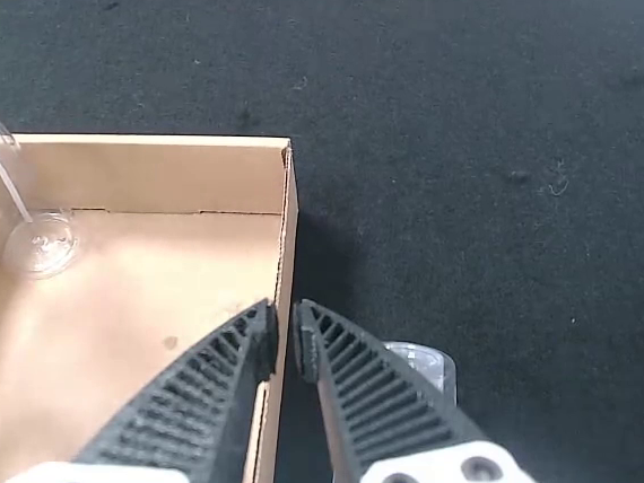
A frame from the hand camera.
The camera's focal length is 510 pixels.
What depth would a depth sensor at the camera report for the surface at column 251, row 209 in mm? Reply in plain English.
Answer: It's about 255 mm away.
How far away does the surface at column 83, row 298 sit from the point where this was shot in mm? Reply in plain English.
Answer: About 239 mm.
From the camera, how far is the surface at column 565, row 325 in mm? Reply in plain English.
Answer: Roughly 222 mm.
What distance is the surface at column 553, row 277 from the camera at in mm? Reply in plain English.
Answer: I'd say 233 mm.
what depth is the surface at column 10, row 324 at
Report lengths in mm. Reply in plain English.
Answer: That's 234 mm.
